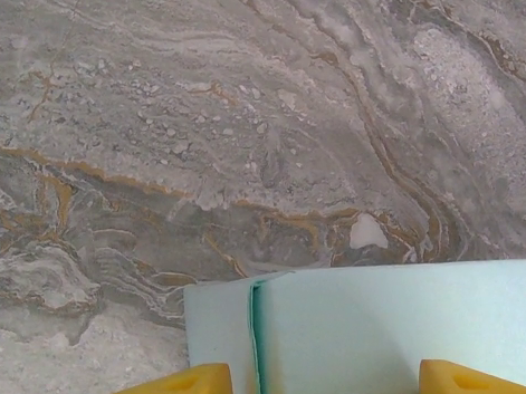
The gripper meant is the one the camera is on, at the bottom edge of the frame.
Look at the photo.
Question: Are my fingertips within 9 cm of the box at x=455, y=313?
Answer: yes

